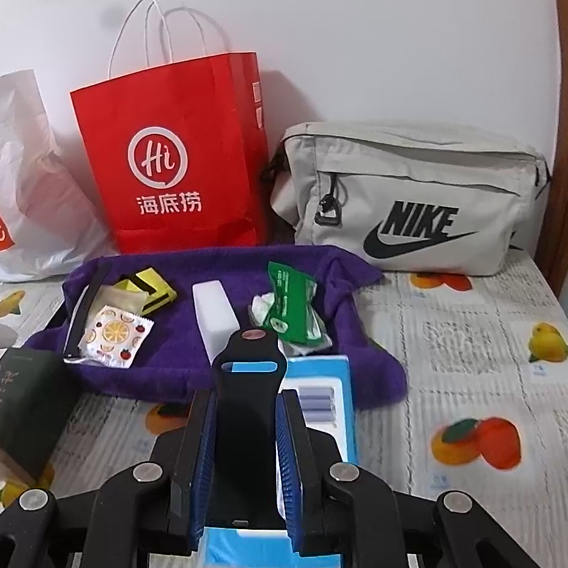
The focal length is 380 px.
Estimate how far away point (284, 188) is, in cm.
47.0
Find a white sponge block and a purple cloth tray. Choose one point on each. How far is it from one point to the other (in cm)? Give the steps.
White sponge block: pixel (215, 315), depth ≈ 33.8 cm
Purple cloth tray: pixel (155, 384), depth ≈ 31.6 cm
Difference in the image plane ≈ 7.9 cm
Depth difference = 33.8 − 31.6 = 2.2 cm
Total distance = √(difference in the image plane² + depth difference²) = √(7.9² + 2.2²) = 8.2 cm
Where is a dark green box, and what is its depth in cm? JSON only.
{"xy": [10, 430], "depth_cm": 24.8}
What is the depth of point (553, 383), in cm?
27.1
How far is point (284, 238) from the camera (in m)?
0.54
